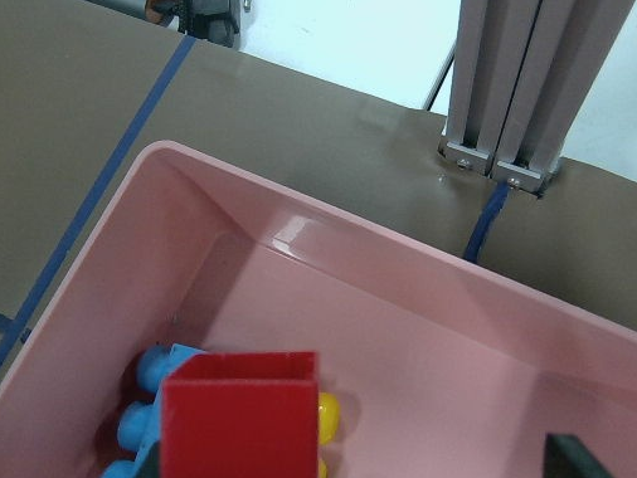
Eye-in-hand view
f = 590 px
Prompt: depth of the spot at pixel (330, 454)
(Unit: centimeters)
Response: 32.6 cm

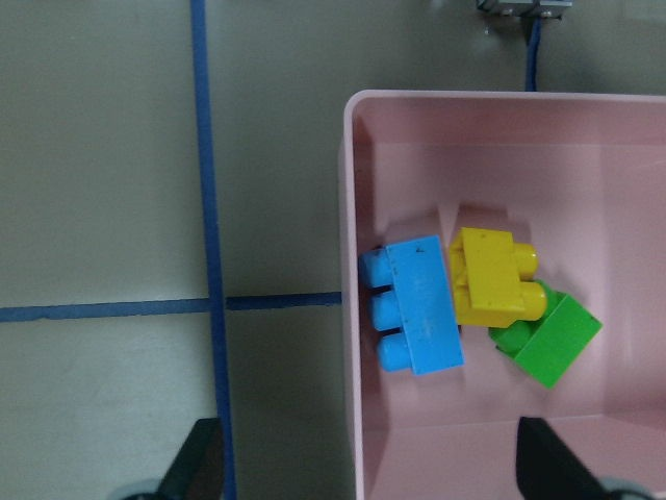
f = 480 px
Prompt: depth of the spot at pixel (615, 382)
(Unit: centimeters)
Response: 39.3 cm

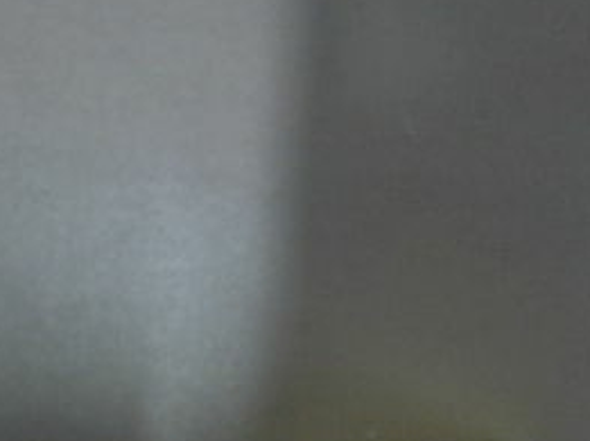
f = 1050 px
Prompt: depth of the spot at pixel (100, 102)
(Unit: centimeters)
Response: 15.0 cm

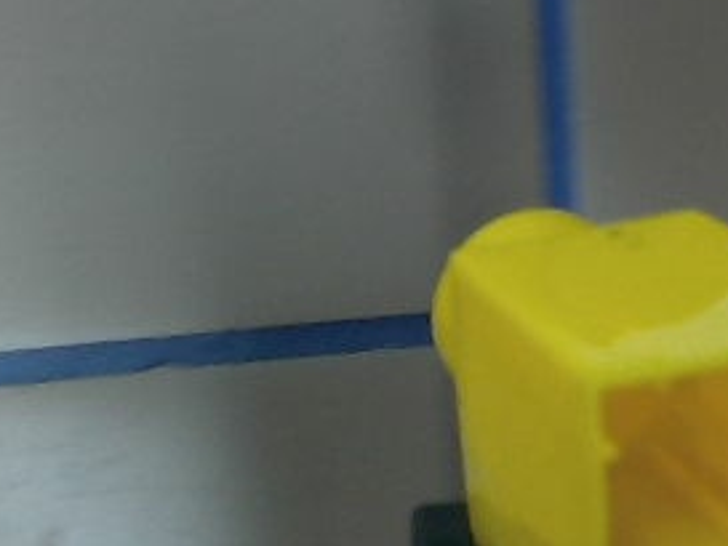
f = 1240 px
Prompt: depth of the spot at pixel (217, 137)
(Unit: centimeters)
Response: 37.4 cm

